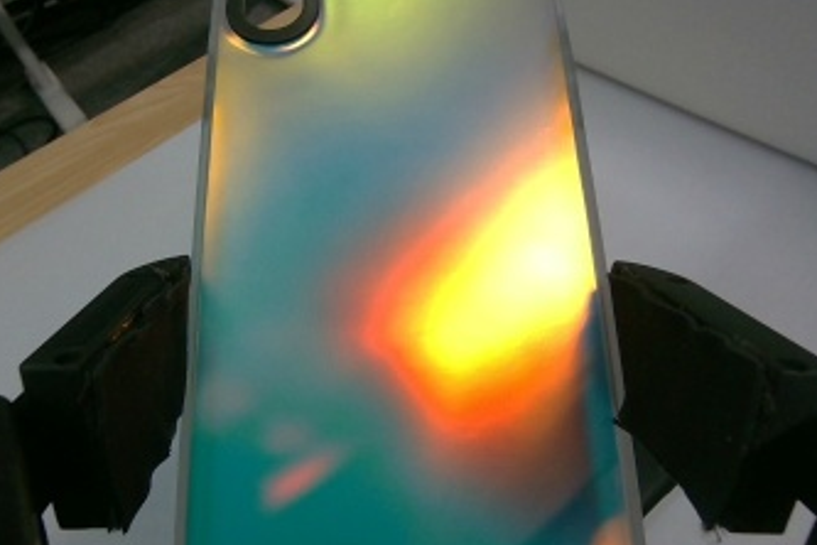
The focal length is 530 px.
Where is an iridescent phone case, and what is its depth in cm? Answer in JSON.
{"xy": [401, 433], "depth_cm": 7.9}
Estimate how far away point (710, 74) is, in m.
0.27
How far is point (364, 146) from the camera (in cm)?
8.9
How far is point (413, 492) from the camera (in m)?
0.08
